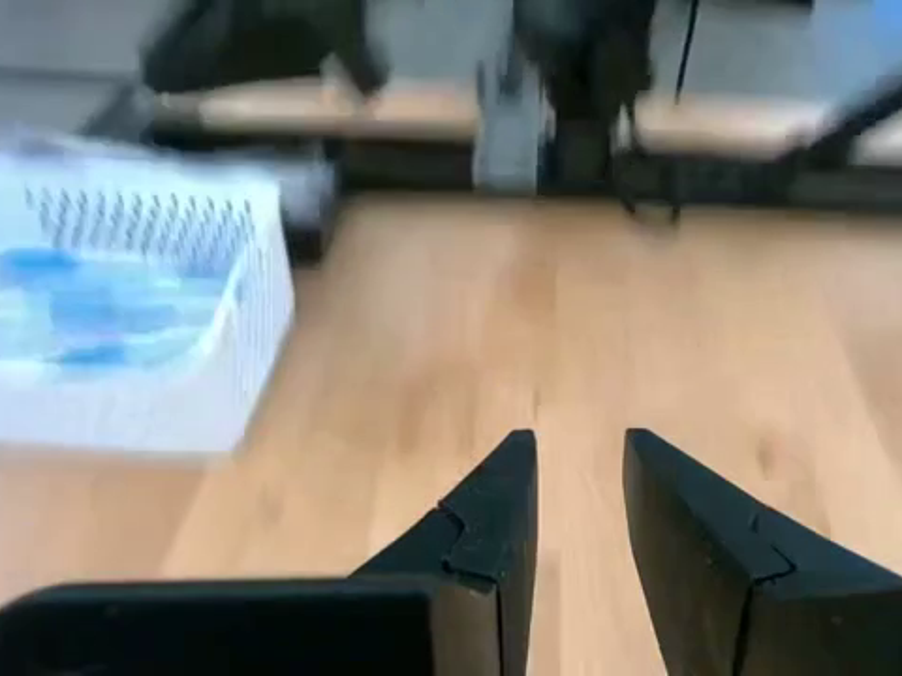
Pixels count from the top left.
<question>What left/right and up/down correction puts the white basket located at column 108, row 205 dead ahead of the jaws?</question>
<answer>Left by 0.255 m and up by 0.011 m.</answer>
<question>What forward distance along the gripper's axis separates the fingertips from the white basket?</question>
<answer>0.266 m.</answer>
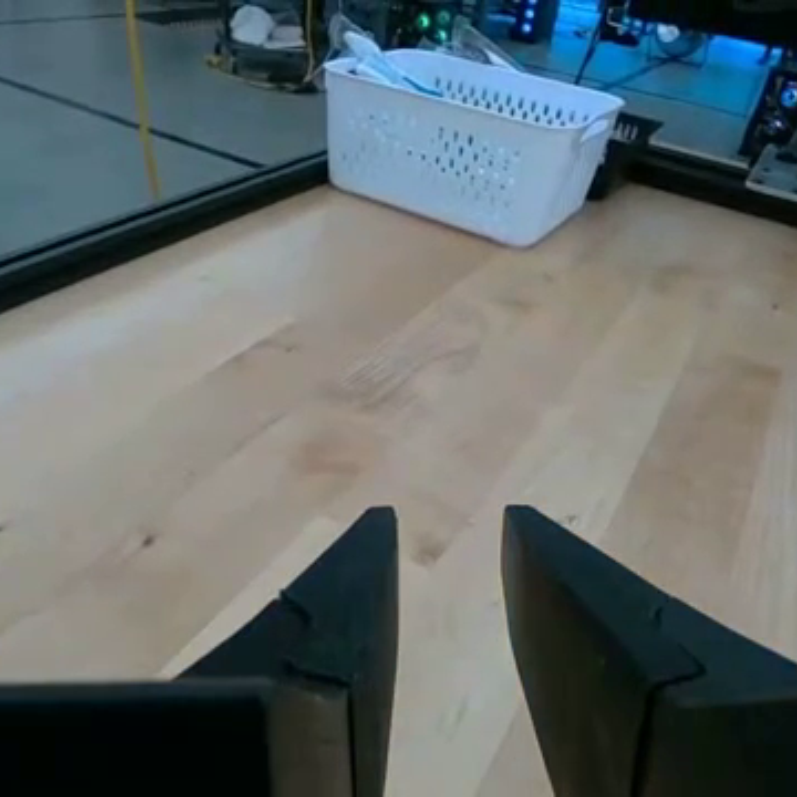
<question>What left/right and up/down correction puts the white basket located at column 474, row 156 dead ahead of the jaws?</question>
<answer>Right by 0.051 m and up by 0.049 m.</answer>
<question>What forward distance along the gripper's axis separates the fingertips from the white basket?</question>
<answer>0.404 m.</answer>
